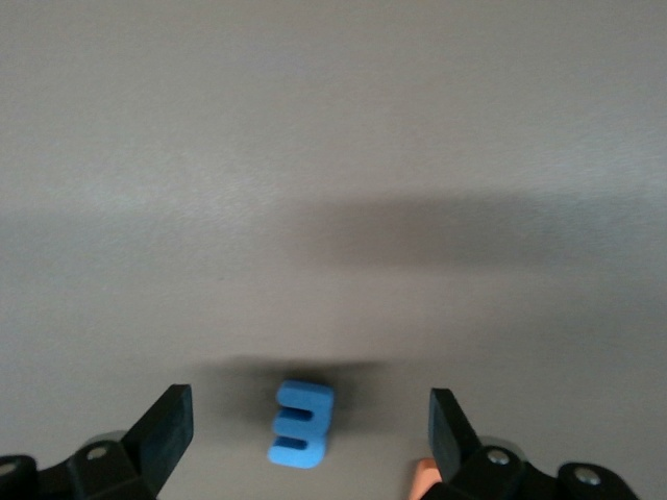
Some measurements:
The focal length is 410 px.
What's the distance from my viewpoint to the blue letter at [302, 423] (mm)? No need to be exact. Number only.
177
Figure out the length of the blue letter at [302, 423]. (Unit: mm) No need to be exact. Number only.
39
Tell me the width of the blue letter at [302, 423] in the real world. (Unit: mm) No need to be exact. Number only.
24
